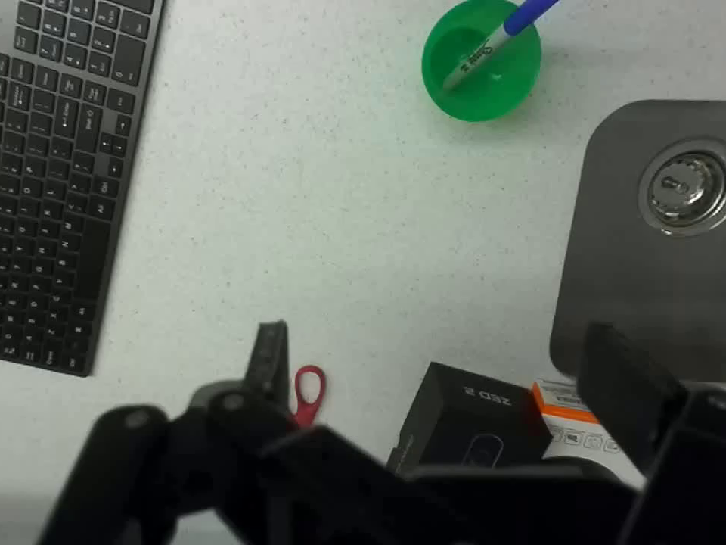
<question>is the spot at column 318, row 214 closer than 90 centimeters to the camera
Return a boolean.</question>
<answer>True</answer>
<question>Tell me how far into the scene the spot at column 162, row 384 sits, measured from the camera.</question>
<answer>Around 55.3 centimeters.</answer>
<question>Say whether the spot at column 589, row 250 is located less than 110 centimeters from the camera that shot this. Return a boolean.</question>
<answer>True</answer>
